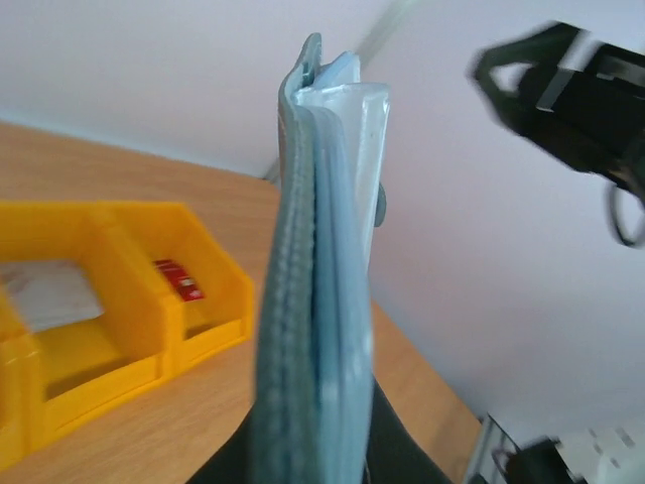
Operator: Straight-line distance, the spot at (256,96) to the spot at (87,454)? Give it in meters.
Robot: About 0.681 m apart.
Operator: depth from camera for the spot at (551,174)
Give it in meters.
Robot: About 0.713 m from the camera.
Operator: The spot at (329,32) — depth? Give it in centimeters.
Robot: Estimated at 79.9 cm.
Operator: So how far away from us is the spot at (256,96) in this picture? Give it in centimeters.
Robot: Close to 79.8 cm.
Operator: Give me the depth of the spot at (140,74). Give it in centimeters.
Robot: The spot at (140,74) sits about 60.6 cm away.
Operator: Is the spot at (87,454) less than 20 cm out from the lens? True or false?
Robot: False.
